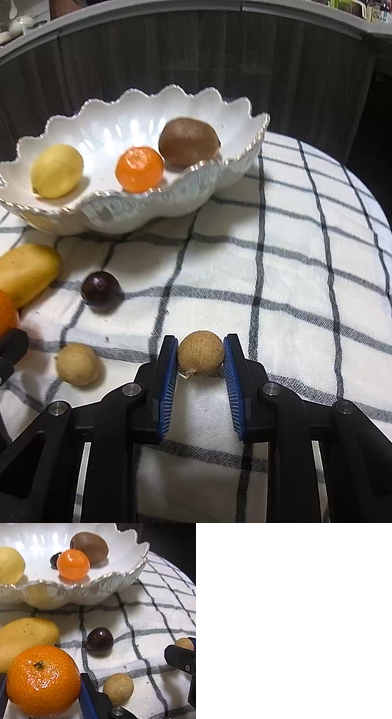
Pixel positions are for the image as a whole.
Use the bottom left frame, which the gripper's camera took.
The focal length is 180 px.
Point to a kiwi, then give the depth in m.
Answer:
(89, 547), 0.268 m

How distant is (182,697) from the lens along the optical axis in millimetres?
162

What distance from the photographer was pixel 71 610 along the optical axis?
22.0 cm

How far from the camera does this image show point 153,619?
0.781ft

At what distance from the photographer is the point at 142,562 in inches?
7.56

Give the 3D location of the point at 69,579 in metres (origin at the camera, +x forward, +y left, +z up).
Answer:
(0.245, 0.039, 0.058)

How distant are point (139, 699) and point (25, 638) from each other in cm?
11.6

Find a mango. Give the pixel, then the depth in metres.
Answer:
(22, 642), 0.134 metres

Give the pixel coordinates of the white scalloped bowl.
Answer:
(118, 585)

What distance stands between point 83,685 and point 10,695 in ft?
0.14

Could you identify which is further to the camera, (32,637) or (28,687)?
(32,637)

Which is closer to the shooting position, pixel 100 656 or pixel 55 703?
pixel 55 703

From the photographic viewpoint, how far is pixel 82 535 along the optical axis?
271 millimetres

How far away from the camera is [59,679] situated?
9.2cm

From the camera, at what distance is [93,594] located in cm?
17.8

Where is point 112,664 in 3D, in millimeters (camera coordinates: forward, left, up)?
(178, -16, -43)

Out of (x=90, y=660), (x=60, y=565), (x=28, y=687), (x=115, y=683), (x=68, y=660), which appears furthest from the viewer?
(x=60, y=565)

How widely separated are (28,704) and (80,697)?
0.107 feet

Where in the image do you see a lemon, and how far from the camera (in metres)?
[4, 565], 0.189 metres

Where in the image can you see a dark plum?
[54,559]

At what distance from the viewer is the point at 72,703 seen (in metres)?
0.10

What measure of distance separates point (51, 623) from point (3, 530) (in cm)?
25.1
